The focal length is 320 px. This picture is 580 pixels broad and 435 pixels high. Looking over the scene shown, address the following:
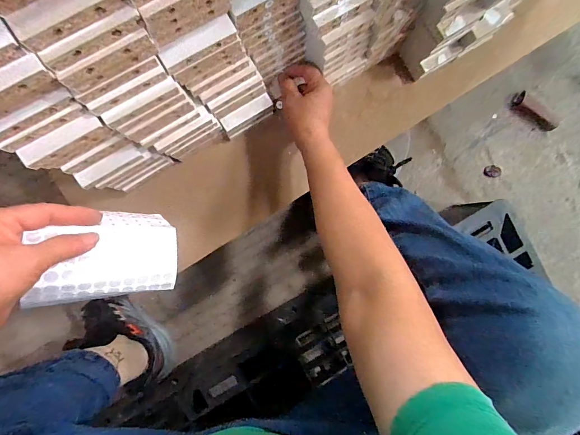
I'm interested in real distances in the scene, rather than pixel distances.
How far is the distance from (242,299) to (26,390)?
35.7 centimetres

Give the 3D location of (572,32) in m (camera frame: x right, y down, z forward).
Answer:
(0.646, -0.423, 0.739)

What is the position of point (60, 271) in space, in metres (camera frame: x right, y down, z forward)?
(-0.192, 0.045, 0.272)

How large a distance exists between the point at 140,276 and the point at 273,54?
306mm

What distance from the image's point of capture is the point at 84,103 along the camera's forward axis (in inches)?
11.29

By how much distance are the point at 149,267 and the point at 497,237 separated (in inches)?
22.21

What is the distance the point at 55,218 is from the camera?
269mm

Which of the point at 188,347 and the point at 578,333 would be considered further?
the point at 188,347

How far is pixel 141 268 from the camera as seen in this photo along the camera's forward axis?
31.4 centimetres

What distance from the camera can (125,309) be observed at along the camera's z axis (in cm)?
53.3

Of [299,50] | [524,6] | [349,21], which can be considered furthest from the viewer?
[524,6]

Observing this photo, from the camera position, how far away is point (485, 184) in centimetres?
69.8

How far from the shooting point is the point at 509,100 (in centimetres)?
71.9

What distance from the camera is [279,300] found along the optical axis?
635 millimetres

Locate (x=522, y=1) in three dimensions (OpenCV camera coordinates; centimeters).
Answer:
(40.6, -37.6, 56.4)

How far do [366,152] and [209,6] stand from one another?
335mm

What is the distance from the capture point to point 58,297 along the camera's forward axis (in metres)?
0.279

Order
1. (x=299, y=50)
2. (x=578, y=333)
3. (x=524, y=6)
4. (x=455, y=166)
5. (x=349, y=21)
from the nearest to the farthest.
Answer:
1. (x=578, y=333)
2. (x=349, y=21)
3. (x=299, y=50)
4. (x=524, y=6)
5. (x=455, y=166)

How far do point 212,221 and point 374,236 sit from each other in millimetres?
256

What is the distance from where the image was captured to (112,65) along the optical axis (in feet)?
0.858

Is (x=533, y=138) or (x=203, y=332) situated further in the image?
(x=533, y=138)

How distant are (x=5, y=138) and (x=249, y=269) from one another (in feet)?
1.428

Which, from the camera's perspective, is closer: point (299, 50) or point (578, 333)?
point (578, 333)
